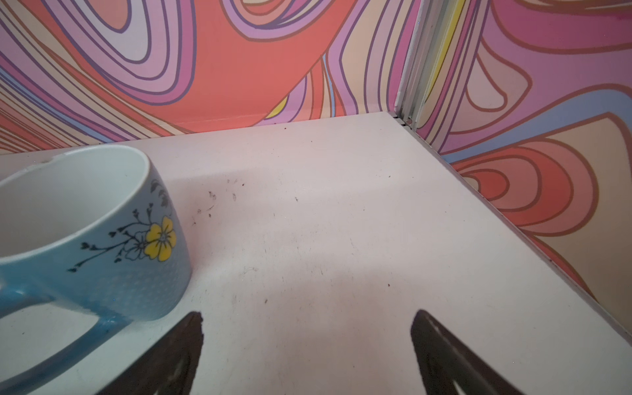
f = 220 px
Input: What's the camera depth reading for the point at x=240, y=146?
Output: 33.9 cm
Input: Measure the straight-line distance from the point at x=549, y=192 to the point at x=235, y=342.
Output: 34.4 cm
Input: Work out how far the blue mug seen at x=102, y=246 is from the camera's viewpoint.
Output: 10.3 cm
